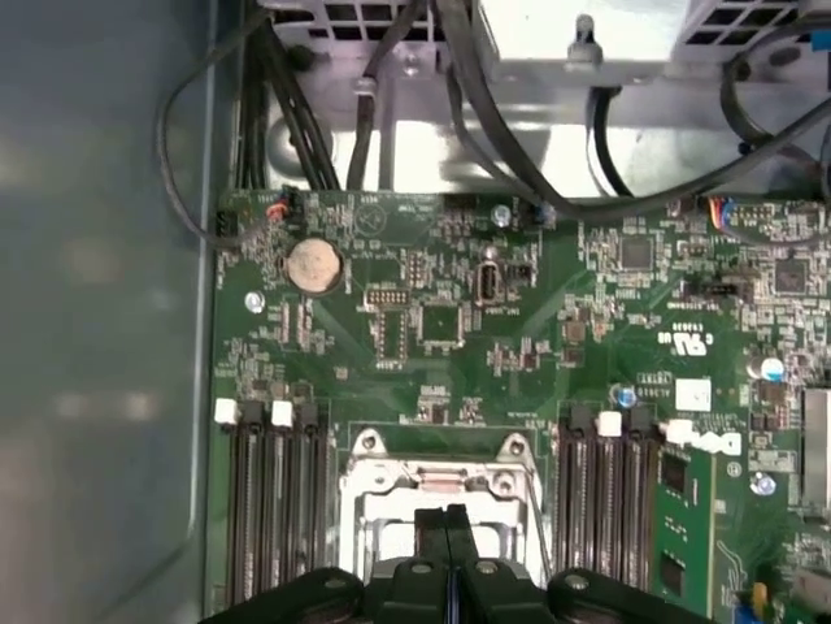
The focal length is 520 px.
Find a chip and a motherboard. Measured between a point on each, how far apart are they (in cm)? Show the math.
Chip: at (636, 247), depth ≈ 19.6 cm
Motherboard: at (610, 389), depth ≈ 19.5 cm
Difference in the image plane ≈ 5.5 cm
Depth difference = 19.6 - 19.5 = 0.1 cm
Distance = sqrt(difference in the image plane^2 + depth difference^2) = sqrt(5.5^2 + 0.1^2) = 5.5 cm
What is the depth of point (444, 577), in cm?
10.2
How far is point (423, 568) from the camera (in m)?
0.106
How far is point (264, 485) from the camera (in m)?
0.195
